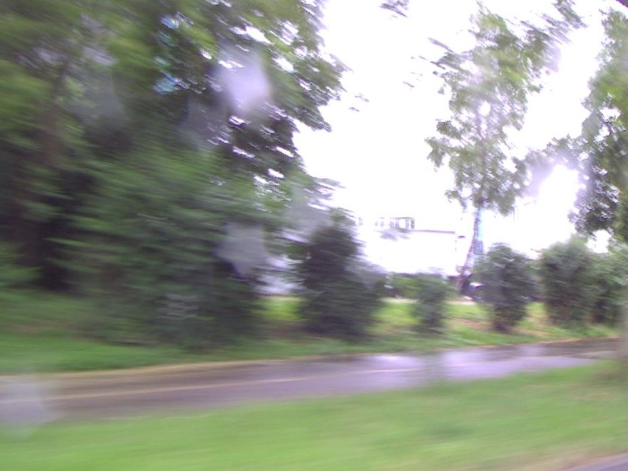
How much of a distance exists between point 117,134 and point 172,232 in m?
6.90

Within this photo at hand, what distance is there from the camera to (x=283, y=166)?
1003 inches

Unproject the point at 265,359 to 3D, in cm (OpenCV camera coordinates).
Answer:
(-84, 215, 1235)

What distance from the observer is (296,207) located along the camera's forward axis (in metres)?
14.5

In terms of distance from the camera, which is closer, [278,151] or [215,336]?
[215,336]

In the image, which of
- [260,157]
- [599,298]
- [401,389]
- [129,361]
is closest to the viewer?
[401,389]

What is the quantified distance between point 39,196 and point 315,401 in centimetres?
1292

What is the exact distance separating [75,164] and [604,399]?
1393 cm

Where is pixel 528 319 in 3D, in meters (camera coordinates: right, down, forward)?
(6.20, 2.30, 18.80)

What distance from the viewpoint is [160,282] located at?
39.6 feet

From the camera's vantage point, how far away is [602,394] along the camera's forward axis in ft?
26.8

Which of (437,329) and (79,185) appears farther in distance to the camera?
(79,185)

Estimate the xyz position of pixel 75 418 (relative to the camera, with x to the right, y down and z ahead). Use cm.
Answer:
(-242, 184, 740)

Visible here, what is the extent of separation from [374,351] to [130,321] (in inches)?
183

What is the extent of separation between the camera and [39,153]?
17.0 meters

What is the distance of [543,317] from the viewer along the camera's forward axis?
1925cm

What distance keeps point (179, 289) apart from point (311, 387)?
11.3 ft

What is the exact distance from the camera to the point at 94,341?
39.8ft

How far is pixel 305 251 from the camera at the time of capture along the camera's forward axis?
50.0ft

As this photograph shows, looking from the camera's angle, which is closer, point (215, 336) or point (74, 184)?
point (215, 336)

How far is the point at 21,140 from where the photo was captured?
15681 millimetres

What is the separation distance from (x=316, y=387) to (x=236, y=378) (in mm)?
1325

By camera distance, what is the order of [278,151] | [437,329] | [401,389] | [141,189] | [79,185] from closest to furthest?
[401,389]
[141,189]
[437,329]
[79,185]
[278,151]
